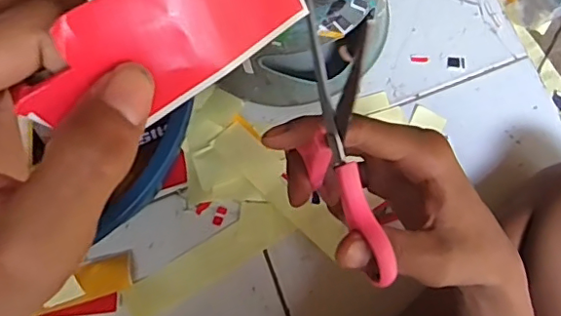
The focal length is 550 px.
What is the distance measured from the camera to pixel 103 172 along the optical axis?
169 mm

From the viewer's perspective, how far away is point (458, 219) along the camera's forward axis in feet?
0.920

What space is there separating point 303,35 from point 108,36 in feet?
1.245

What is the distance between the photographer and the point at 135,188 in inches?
22.12

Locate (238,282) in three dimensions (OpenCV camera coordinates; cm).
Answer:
(-4.2, 13.7, 63.4)

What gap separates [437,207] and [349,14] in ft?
1.022

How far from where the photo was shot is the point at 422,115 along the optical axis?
2.145 ft

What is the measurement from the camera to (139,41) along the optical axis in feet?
0.595

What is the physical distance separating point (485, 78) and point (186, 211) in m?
0.399

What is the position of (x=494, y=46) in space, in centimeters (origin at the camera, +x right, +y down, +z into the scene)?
(27.7, -14.5, 66.7)

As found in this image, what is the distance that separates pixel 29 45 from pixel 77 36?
0.012 metres

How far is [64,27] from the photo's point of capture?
0.558ft

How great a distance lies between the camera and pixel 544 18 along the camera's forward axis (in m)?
0.763

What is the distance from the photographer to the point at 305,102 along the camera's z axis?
2.199 feet

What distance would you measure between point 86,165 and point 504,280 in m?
0.246

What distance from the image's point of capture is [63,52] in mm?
174

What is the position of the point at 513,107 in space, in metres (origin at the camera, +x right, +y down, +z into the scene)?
(0.293, -0.063, 0.646)

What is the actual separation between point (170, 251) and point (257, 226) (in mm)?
99
